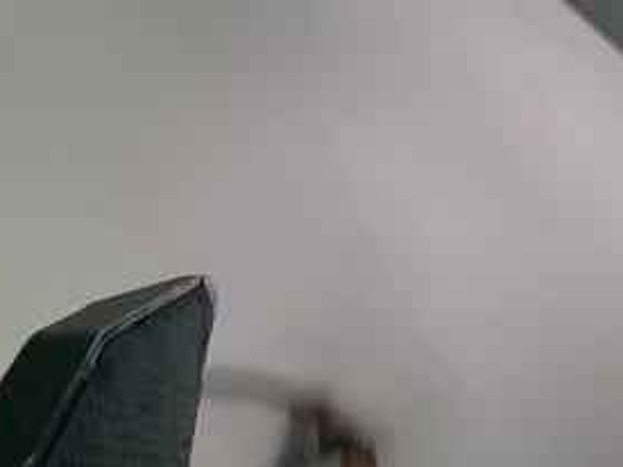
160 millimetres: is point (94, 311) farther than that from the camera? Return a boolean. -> false
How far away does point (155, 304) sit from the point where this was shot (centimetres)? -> about 8.8 centimetres
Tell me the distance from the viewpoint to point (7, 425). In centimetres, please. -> about 6.9 centimetres
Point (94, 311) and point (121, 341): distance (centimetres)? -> about 0.8 centimetres
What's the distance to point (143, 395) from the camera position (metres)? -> about 0.083 metres
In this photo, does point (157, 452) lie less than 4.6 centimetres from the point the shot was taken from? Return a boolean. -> false
